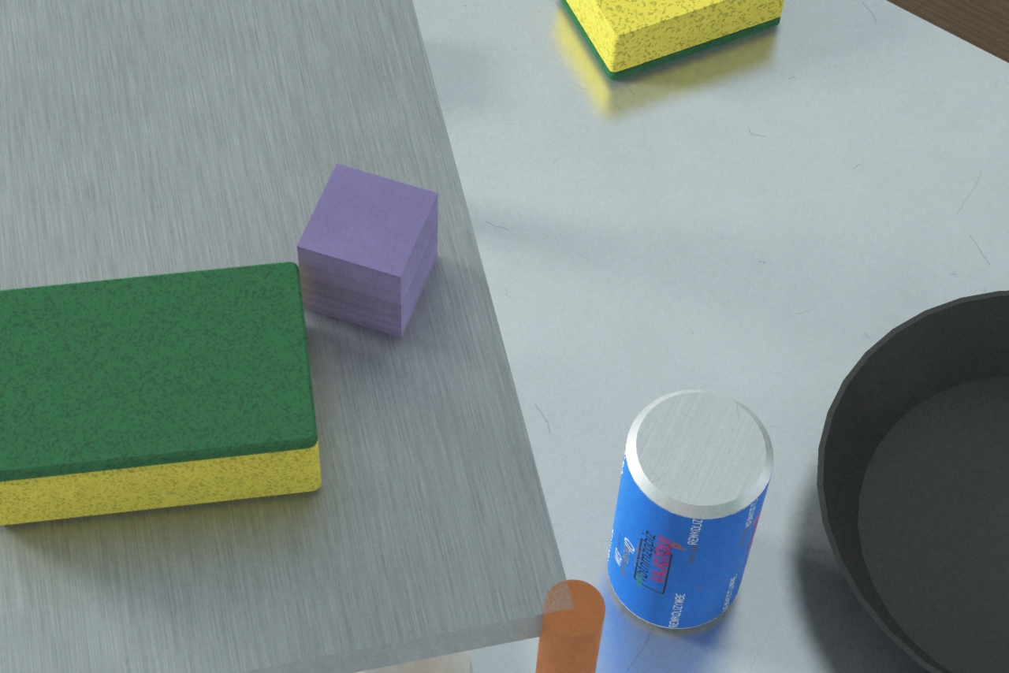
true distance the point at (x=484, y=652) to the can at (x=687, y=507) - 15 centimetres
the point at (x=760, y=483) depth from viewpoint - 93 centimetres
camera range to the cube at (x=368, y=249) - 69 centimetres
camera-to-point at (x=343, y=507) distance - 68 centimetres
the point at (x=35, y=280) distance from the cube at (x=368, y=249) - 12 centimetres
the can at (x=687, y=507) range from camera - 92 centimetres
